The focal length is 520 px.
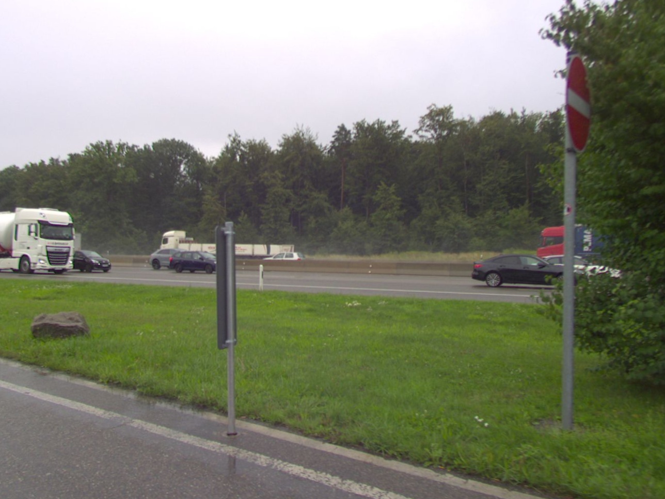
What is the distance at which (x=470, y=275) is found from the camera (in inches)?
926

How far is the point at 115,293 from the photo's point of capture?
18.8 meters

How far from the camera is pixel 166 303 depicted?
1649 centimetres

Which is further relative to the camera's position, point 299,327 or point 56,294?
point 56,294

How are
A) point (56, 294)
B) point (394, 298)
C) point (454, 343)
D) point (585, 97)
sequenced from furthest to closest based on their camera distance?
point (56, 294)
point (394, 298)
point (454, 343)
point (585, 97)

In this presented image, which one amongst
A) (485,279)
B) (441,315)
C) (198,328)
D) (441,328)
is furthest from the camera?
(485,279)

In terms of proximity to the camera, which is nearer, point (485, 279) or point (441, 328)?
point (441, 328)

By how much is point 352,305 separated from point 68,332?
28.3 feet

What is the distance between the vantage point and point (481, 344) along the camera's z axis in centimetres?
910

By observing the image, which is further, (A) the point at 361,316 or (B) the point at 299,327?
(A) the point at 361,316

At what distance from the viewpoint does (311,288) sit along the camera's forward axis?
21.1m

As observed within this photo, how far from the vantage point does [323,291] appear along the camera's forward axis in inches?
769

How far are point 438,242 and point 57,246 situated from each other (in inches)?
2421

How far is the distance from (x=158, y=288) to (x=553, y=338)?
555 inches

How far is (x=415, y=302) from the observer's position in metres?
15.1

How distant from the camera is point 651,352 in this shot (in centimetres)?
578

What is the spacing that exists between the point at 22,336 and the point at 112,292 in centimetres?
1102

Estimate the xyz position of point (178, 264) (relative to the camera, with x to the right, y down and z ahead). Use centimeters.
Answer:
(-1067, 102, 3483)

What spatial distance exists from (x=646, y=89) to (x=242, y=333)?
22.4 feet

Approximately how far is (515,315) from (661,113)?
9.13 m

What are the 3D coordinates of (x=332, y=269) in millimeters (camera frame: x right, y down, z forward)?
(-34, 1430, 37758)

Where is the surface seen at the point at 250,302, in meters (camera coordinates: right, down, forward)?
(-2.59, 1.63, 16.02)

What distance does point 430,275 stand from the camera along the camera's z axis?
3488cm
